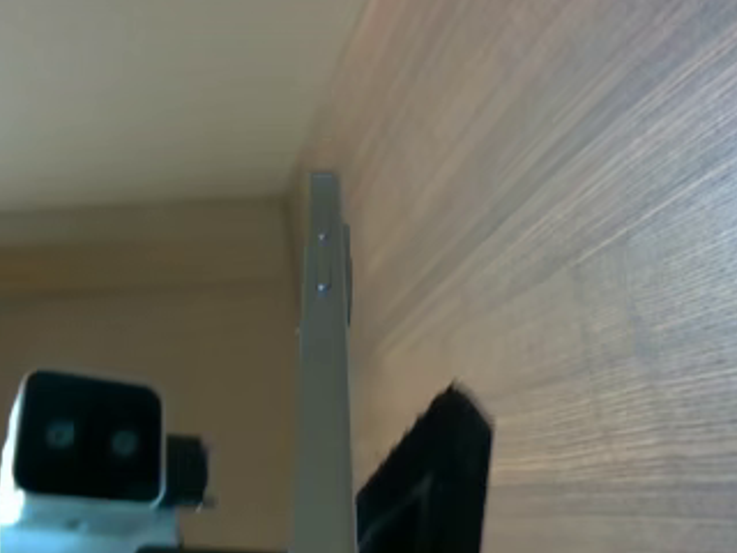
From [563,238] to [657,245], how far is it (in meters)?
0.070

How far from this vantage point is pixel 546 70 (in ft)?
1.254

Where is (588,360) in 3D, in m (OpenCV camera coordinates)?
(0.105, 0.041, 0.363)

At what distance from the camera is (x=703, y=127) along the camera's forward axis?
0.284 m

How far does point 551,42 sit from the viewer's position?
0.376 meters

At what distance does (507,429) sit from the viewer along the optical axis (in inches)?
17.59

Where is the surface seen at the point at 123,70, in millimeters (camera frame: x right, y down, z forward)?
(-211, -176, 641)

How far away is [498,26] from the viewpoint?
0.426 metres

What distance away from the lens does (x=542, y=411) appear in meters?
0.407

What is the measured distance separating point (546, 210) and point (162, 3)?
1.144 ft

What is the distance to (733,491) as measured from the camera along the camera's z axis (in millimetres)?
276

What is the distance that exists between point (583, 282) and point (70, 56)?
1.523 ft

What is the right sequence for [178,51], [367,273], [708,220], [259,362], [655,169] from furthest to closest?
[259,362] → [367,273] → [178,51] → [655,169] → [708,220]

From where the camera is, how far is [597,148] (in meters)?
0.346

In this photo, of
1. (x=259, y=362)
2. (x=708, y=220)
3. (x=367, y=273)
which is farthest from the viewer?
(x=259, y=362)

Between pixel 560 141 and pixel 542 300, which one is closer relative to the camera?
pixel 560 141

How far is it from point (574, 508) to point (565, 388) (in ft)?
0.203

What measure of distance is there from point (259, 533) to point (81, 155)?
1.578 ft

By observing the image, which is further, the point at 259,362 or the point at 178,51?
the point at 259,362

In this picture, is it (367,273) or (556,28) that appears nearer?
(556,28)

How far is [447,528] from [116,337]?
0.830 meters

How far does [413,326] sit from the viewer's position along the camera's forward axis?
1.924 feet

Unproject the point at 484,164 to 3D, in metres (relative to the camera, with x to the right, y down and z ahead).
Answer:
(0.068, -0.065, 0.452)
